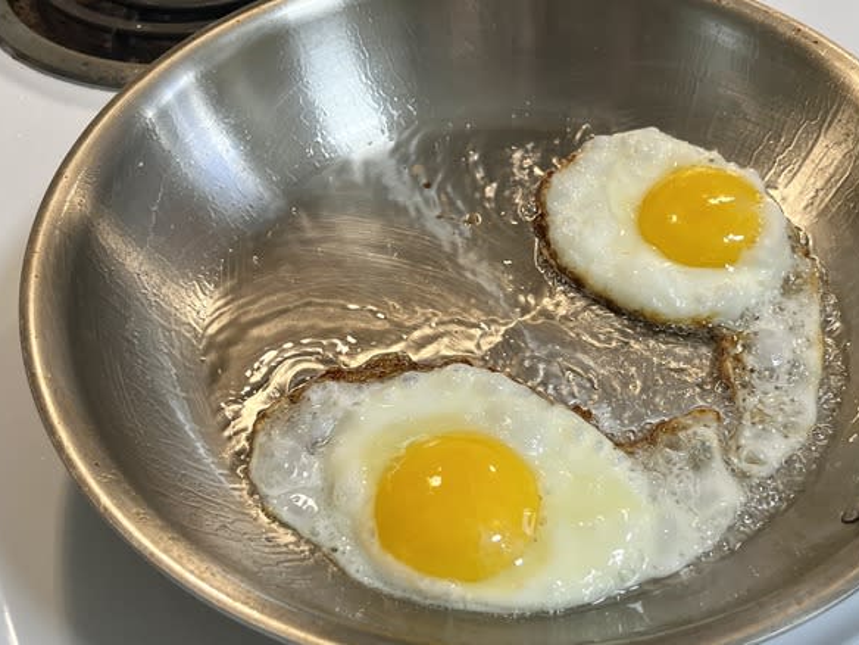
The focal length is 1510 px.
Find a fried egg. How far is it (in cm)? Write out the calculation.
Location: (487, 492)
Edge pixels: (253, 461), (734, 519)
Apparent size = √((734 − 253)² + (519 − 461)²) = 484 px
Actual size ≈ 12.0 cm
Distance from the camera = focal length × actual size ÷ apparent size = 1510 × 12.0 ÷ 484 = 37.4 cm
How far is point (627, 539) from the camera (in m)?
0.37
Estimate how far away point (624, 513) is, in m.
0.37
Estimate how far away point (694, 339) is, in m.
0.42
